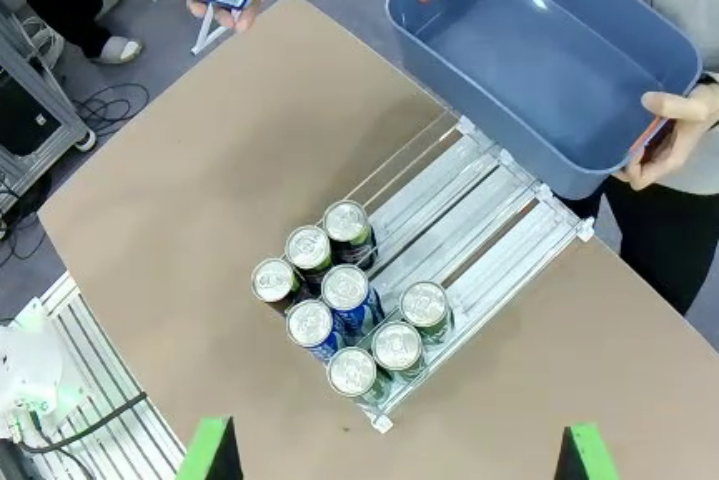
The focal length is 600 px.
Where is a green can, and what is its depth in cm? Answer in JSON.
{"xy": [395, 344], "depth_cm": 61.3}
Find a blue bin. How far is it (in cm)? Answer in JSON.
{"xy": [535, 45], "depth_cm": 62.1}
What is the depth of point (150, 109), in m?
0.939
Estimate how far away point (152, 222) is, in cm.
86.9
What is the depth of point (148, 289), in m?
0.834
